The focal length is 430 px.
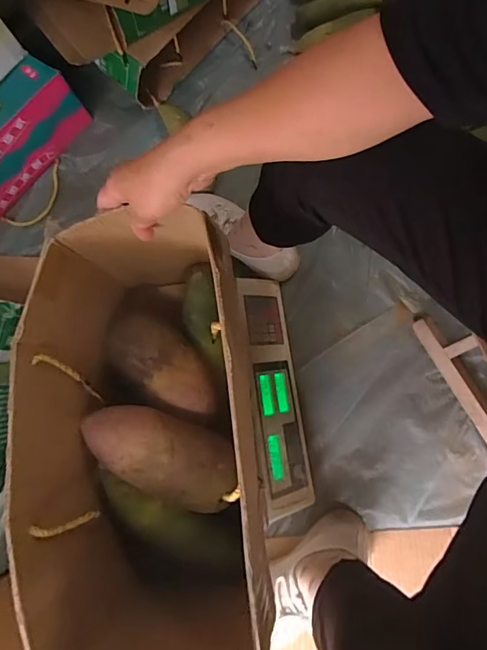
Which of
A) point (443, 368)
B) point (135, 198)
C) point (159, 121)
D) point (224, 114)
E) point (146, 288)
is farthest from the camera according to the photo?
point (159, 121)

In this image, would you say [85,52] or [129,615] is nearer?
[129,615]

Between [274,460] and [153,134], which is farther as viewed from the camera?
[153,134]

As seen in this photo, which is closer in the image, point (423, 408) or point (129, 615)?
point (129, 615)

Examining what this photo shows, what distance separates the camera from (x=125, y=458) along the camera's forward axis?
0.47 meters

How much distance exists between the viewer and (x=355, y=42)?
0.24m

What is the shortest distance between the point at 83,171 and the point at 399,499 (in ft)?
2.51

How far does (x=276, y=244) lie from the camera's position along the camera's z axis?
584mm

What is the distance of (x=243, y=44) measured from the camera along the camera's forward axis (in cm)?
81.1

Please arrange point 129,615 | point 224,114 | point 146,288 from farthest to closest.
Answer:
point 146,288, point 129,615, point 224,114

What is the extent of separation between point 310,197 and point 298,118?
103 mm

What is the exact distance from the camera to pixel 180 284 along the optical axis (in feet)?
2.15

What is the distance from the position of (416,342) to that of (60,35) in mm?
809

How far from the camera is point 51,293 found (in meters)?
0.43

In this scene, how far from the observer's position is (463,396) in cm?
69.3

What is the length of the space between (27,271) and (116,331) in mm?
354

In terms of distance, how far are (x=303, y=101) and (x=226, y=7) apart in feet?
2.44

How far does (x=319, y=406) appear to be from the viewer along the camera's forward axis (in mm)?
714

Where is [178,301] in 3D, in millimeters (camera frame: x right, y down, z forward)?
(-87, -43, 637)

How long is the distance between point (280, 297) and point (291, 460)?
0.24 meters

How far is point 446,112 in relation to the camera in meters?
0.26

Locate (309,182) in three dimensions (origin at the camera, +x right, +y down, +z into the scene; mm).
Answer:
(61, -129, 362)

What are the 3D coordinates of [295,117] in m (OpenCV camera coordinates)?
(0.038, -0.149, 0.281)
